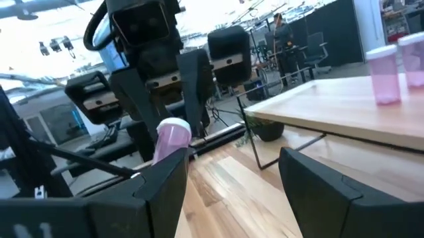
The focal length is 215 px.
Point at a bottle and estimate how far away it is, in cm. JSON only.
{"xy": [171, 139], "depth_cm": 15.6}
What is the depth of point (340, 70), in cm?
498.4
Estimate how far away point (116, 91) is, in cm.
20.0
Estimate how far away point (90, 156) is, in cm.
99.5
